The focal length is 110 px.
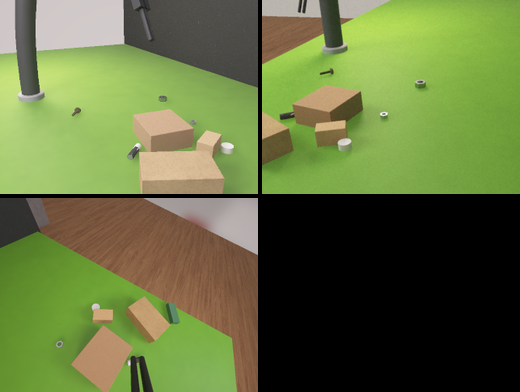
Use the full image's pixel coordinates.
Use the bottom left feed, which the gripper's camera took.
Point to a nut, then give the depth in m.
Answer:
[57,344], 0.314 m

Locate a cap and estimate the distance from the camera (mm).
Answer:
[95, 306], 388 mm

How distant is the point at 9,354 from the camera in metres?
0.284

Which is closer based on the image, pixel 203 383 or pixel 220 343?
pixel 203 383

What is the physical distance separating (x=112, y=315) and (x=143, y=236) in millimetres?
2523

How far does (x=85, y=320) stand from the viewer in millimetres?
369

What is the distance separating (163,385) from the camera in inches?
12.85

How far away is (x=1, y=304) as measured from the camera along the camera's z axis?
33.6 cm

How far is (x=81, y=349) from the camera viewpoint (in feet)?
1.067

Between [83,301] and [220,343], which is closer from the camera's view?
[83,301]

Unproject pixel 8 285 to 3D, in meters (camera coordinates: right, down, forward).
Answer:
(-0.402, -0.033, 0.371)

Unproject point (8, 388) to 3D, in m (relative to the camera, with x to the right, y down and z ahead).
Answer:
(-0.276, 0.214, 0.254)

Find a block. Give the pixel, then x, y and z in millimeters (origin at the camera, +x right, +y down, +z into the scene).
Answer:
(172, 314), at (172, 74, 436)

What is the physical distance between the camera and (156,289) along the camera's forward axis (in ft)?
5.735

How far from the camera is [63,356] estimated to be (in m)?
0.307

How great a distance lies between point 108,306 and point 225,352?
1.585ft

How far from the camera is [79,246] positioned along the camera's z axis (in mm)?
1844

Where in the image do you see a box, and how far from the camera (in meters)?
(103, 358), 0.284 meters

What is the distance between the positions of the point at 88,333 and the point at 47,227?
2388mm

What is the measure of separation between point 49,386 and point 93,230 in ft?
7.959

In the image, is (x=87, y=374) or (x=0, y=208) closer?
(x=87, y=374)
